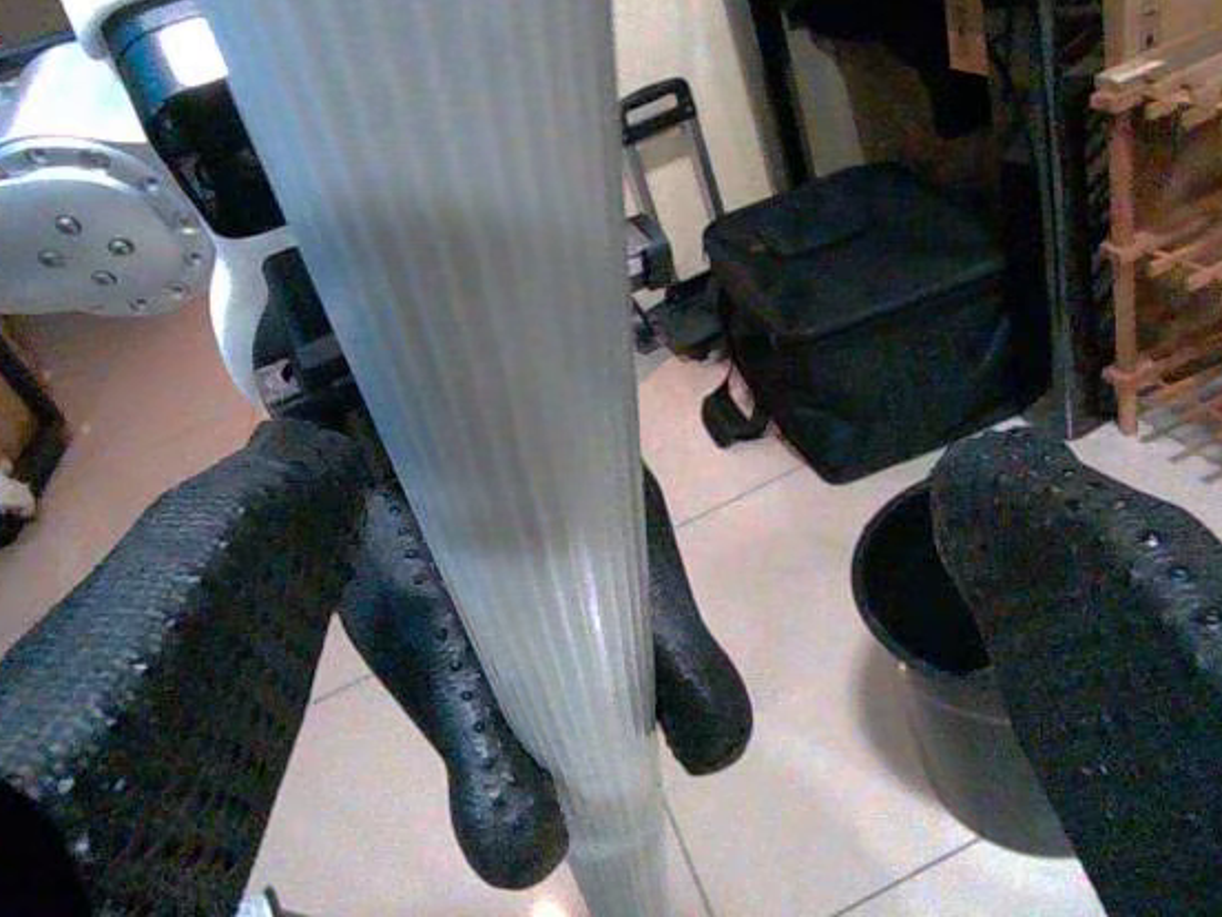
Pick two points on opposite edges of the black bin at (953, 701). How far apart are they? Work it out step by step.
Real size ~ 31.7 cm
Opposite edges: (880, 512), (1010, 846)
Size in pixels = sqrt((1010 - 880)**2 + (846 - 512)**2) = 358 px
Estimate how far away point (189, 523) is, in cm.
7.1
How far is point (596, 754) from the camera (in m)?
0.130
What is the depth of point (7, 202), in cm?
20.4
